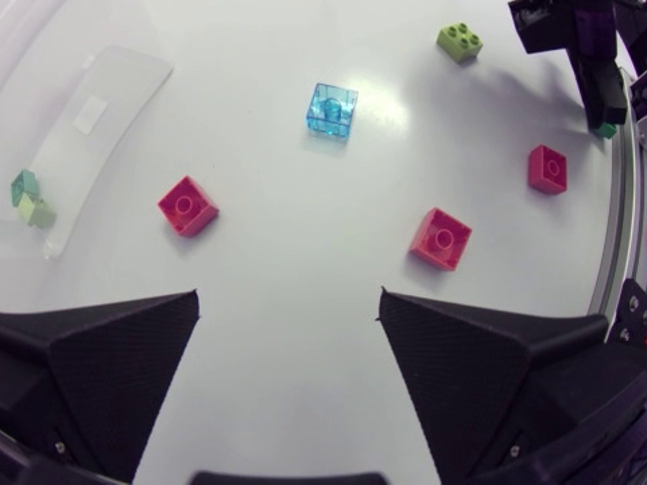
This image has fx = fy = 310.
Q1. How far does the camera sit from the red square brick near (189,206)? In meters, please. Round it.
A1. 0.21 meters

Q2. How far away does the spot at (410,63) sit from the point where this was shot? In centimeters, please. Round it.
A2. 23 centimeters

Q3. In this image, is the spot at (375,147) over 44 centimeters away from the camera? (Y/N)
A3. N

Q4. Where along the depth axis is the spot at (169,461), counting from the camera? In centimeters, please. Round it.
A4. 20 centimeters

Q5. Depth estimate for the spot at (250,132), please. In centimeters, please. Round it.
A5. 22 centimeters

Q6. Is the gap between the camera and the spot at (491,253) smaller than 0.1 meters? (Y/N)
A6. N

